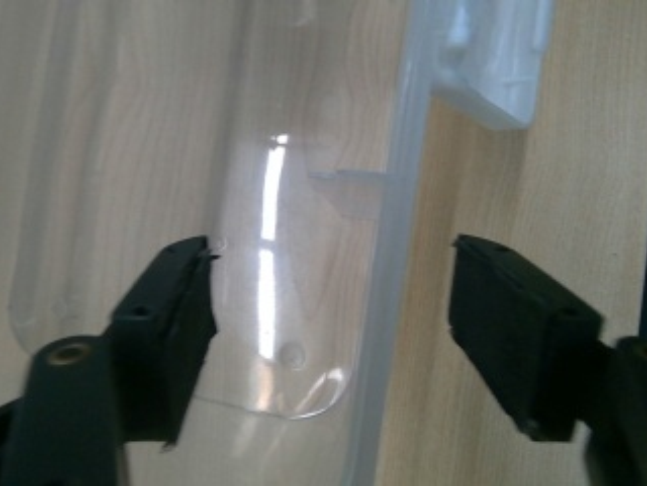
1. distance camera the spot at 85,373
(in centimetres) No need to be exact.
Approx. 6 cm
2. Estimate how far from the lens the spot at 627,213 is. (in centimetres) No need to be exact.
Approx. 18 cm
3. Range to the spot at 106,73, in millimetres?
Approx. 209 mm
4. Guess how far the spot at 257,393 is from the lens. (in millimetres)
Approx. 195 mm
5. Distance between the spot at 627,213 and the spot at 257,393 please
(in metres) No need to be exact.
Approx. 0.17 m
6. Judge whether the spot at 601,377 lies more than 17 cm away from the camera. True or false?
False
